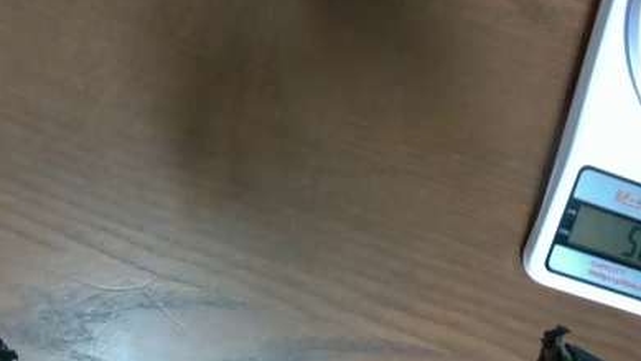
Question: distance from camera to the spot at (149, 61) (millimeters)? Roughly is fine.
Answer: About 253 millimetres

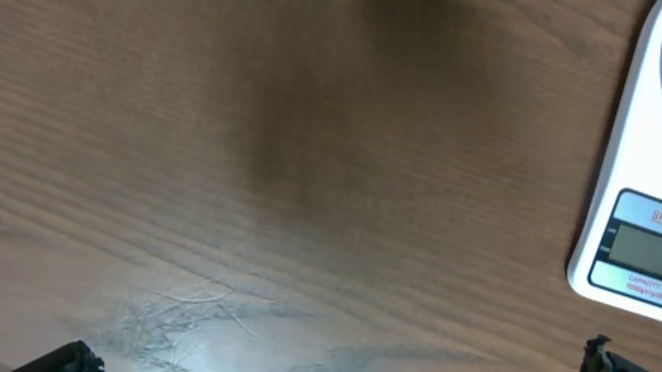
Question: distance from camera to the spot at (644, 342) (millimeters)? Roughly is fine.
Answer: About 272 millimetres

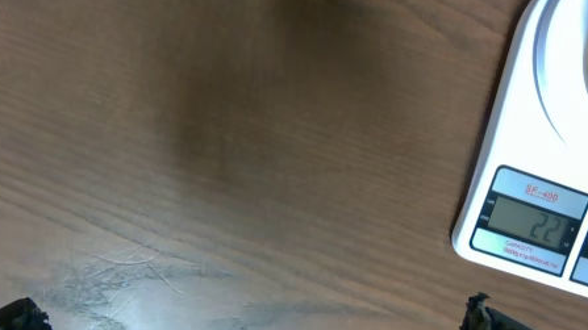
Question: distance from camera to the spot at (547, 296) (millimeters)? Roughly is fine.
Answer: About 298 millimetres

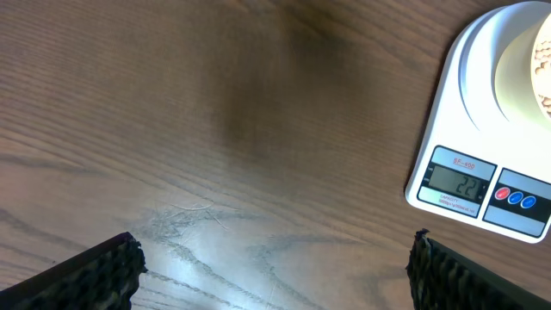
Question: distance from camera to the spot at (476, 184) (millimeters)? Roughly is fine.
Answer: About 266 millimetres

